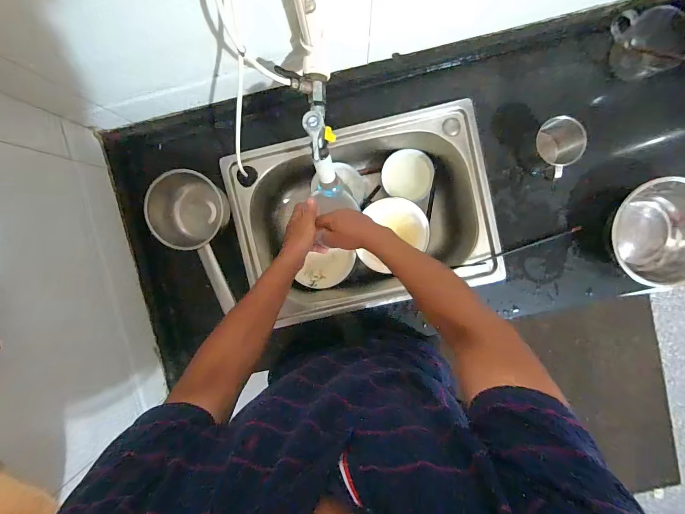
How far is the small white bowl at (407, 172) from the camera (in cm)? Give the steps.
Opposite edges: (380, 173), (434, 173)
Real span ≈ 12.6 cm
Span in the image = 434 − 380 = 54 px
Focal length ≈ 330 px
Distance = focal length × real span / span in the image = 330 × 12.6 / 54 = 77.0 cm
